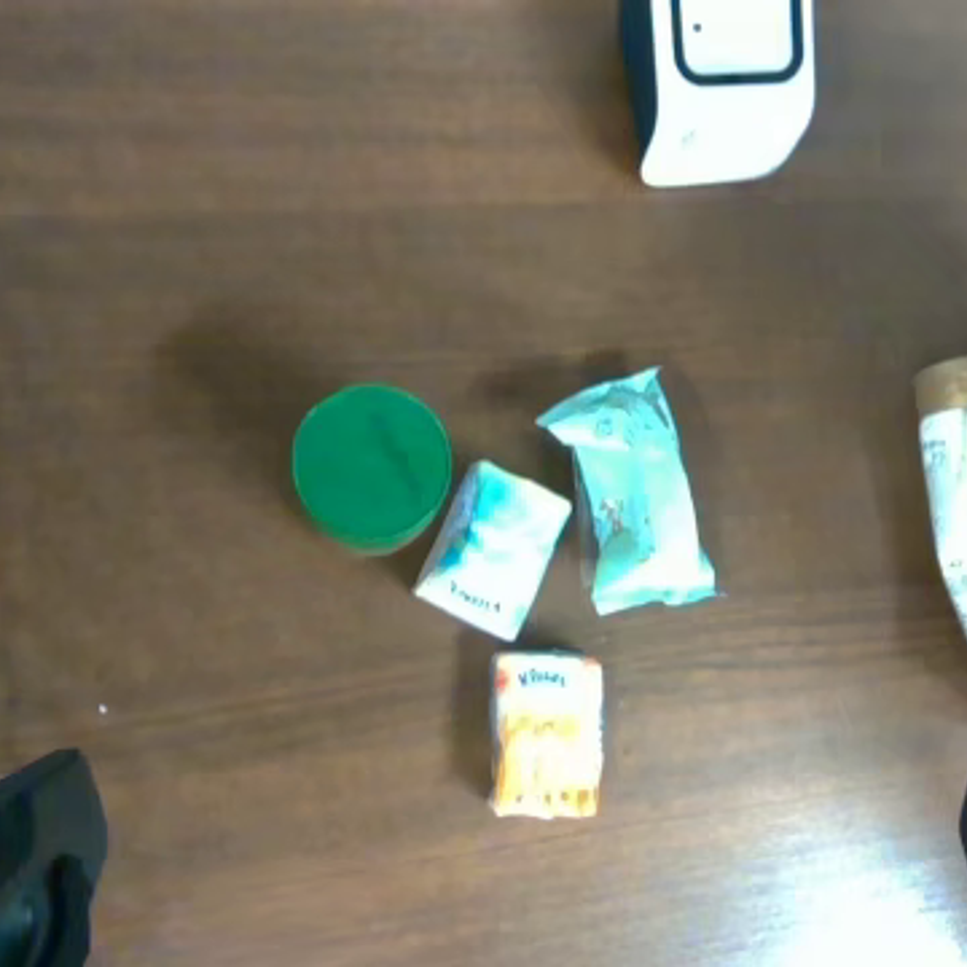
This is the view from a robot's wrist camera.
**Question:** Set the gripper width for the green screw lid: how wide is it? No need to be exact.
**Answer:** roughly 6 cm

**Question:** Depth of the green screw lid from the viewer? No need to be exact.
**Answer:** roughly 36 cm

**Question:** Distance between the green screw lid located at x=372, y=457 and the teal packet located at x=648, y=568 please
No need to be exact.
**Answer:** roughly 14 cm

